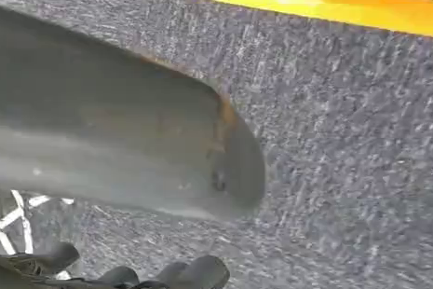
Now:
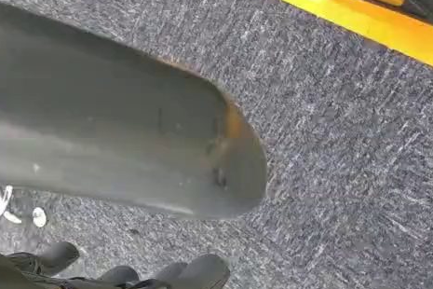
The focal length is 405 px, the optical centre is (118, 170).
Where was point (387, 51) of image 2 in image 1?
[390, 34]
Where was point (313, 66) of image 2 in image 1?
[317, 66]
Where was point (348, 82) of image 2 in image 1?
[358, 73]
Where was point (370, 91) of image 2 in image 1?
[383, 77]
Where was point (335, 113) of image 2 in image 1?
[352, 106]
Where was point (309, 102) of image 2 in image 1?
[322, 101]
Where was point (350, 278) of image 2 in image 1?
[415, 275]
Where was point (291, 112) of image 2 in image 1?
[306, 115]
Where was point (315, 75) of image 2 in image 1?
[321, 73]
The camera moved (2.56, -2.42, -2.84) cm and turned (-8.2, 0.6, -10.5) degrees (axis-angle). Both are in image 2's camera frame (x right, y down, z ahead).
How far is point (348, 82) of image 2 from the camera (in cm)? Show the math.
Match in image 1: (358, 73)
Lens distortion: small
With the camera's turn undone = (358, 73) rotated by (8.2, -0.6, 10.5) degrees = (381, 58)
Parallax in x = 381 - 348 = 33 px
Pixels from centre = 381 - 118 = 263 px
Depth = (focal length × move right - pixels from centre × move ahead) / parallax = (405 × 2.56 - 263 × (-2.84)) / 33 = (1036.8 - (-746.92)) / 33 = 1783.72 / 33 = 54.1 cm
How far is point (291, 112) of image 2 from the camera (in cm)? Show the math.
Match in image 1: (306, 115)
Lens distortion: small
With the camera's turn undone = (306, 115) rotated by (8.2, -0.6, 10.5) degrees = (318, 91)
Parallax in x = 318 - 291 = 27 px
Pixels from centre = 318 - 118 = 200 px
Depth = (focal length × move right - pixels from centre × move ahead) / parallax = (405 × 2.56 - 200 × (-2.84)) / 27 = (1036.8 - (-568)) / 27 = 1604.8 / 27 = 59.4 cm
